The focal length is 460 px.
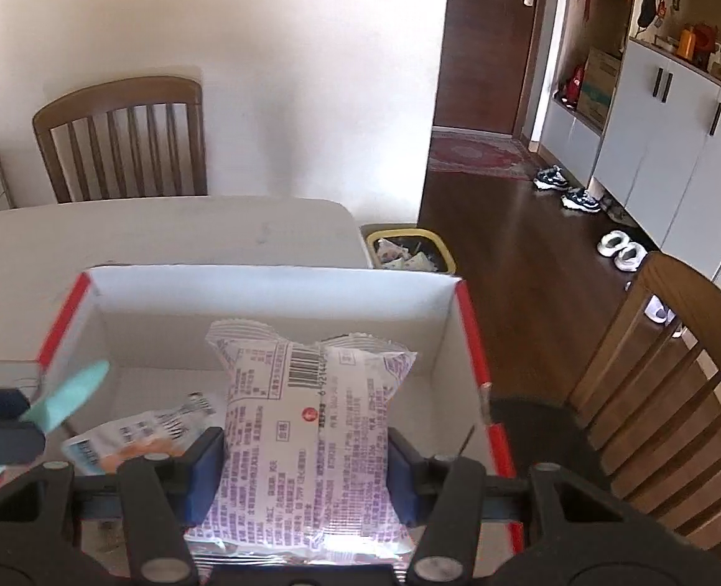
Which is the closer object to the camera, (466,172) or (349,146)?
(349,146)

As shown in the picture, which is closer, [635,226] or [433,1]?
[433,1]

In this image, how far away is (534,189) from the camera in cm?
238.4

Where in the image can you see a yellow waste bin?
[411,245]

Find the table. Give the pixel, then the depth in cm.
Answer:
(127, 232), 51.6 cm

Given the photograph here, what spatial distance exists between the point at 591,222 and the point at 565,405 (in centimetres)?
175.3

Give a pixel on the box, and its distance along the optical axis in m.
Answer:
(273, 297), 0.325 m

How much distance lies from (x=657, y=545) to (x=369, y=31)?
118.7cm

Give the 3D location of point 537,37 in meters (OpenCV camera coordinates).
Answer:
(1.145, -1.600, 2.435)

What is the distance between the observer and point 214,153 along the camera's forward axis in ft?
3.894

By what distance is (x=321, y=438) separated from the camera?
0.126 m

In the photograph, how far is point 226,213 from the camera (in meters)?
0.557

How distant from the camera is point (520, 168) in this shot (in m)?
2.544

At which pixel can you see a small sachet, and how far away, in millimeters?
(133, 433), 259 millimeters

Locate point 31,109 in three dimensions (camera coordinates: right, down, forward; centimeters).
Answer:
(-89.2, -54.0, 98.2)

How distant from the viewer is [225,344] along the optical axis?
14.3cm

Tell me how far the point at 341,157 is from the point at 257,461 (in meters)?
1.205

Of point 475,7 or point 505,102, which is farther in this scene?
point 505,102

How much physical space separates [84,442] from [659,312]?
1.972 m

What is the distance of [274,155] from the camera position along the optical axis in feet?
4.003

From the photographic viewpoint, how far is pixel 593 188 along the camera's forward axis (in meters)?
2.233
